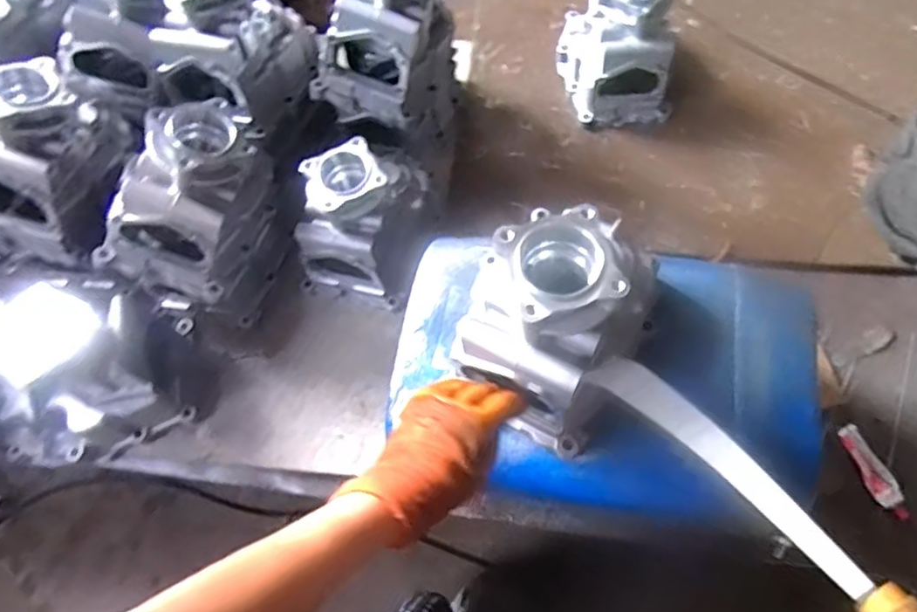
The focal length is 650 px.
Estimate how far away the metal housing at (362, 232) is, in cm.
92.4
